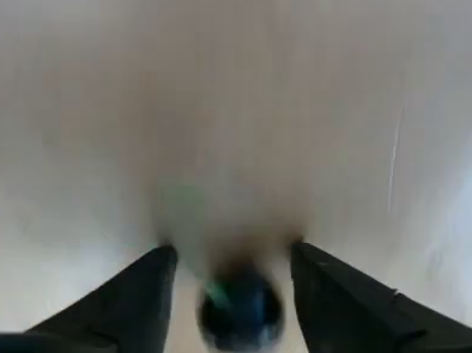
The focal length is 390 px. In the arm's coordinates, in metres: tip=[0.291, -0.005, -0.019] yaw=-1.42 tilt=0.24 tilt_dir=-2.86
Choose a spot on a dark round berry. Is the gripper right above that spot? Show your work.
Dark round berry: at (240, 310)
Going straight down, the gripper lands at: (233, 251)
Offset right in the picture ≈ 0.002 m
Offset up in the picture ≈ -0.020 m
Picture right, in the arm's axes = (cos(yaw), sin(yaw)) = (cos(-1.42), sin(-1.42)) = (0.150, -0.989)
Picture up, in the arm's axes = (-sin(yaw), cos(yaw)) = (0.989, 0.150)
Move = offset right × picture right + offset up × picture up = 0.002 × (0.150, -0.989) + (-0.020) × (0.989, 0.150) = (-0.019, -0.005) m
Target = tip + move = (0.291, -0.005) + (-0.019, -0.005) = (0.272, -0.010) m
Length of the move = √((-0.019)² + (-0.005)²) = 0.01965 m
Lined up (within 0.02 m)? 0.01965 < 0.02, so yes
